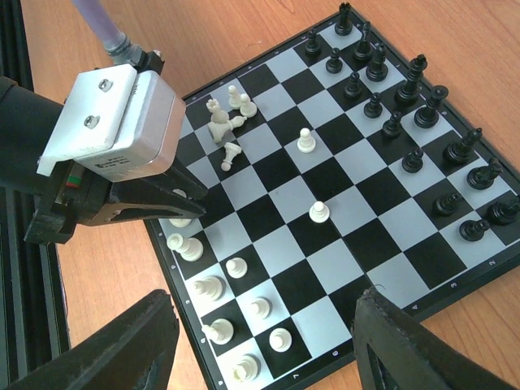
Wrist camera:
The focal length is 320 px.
Find the distance between the board near (383, 240) and the camera.
24.2 centimeters
In the wrist cam, what up/down offset separates the end effector's pointing axis from the cream-white pawn near (248, 107)?
Up 1.6 centimeters
Determine whether the white pawn near (305, 144) is positioned to the right of the gripper in the frame. (yes/no)
Yes
Looking at the image, how far left or right of the fingertips is the cream-white pawn near (248, 107)?
Left 1.6 centimeters
How far across, left or right, is the board near (383, 240) from the jaws?
Right 9.1 centimeters
